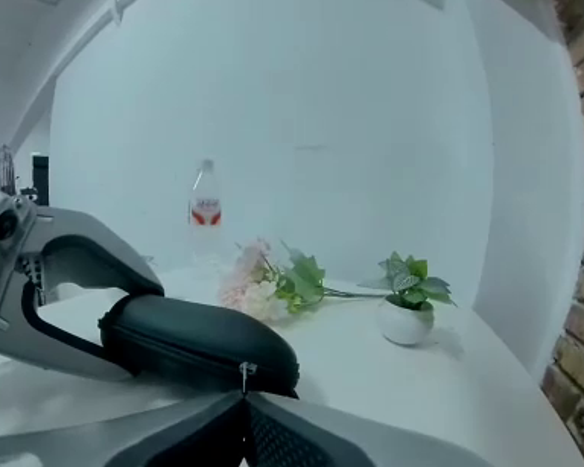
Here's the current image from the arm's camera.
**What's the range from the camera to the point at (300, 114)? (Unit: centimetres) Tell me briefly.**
59.6 cm from the camera.

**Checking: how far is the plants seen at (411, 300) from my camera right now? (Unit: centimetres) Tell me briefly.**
Close to 20.7 cm.

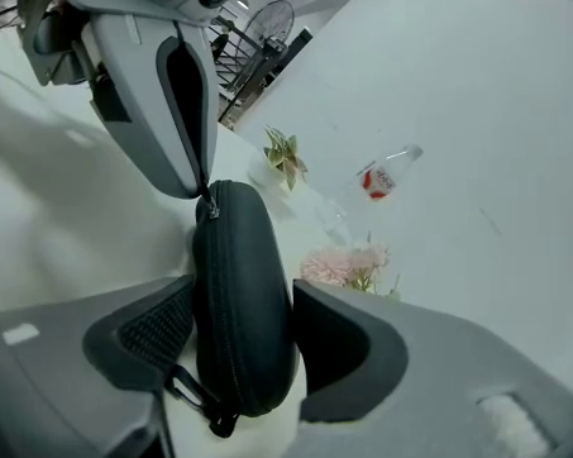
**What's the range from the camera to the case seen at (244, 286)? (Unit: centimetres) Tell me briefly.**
10.5 cm from the camera.

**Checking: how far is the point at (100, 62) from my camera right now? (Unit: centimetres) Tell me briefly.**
Close to 3.2 cm.

